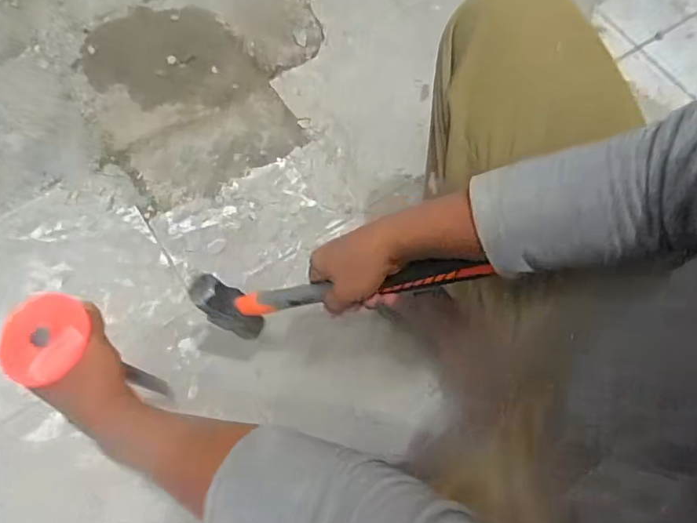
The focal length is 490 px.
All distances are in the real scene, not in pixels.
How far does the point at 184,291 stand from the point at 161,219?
127 millimetres

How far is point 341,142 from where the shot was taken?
2.700 ft

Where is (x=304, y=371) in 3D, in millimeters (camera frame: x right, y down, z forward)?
(-65, 158, 688)

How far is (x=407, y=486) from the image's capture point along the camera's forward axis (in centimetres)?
28.6

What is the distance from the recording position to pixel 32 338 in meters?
0.387

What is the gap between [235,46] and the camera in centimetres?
88.0

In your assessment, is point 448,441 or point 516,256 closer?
point 516,256

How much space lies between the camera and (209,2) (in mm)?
929

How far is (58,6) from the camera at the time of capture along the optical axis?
914mm

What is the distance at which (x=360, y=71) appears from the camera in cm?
89.2

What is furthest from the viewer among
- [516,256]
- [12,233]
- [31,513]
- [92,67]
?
[92,67]

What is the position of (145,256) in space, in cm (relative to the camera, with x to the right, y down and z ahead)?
(-30.9, -0.6, 73.1)

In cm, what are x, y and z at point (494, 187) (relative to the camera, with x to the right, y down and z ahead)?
(11.4, -5.7, 39.5)

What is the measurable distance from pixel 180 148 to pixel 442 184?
1.590ft

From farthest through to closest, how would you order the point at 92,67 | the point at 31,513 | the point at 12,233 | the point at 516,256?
1. the point at 92,67
2. the point at 12,233
3. the point at 31,513
4. the point at 516,256

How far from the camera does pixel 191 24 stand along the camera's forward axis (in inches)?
35.16

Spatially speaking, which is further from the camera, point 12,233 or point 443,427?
point 12,233

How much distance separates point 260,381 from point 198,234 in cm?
24.7

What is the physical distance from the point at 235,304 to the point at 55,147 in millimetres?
503

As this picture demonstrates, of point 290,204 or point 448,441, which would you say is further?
point 290,204

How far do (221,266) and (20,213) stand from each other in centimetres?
32.6

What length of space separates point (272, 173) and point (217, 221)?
119mm

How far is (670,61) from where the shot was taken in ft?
3.128
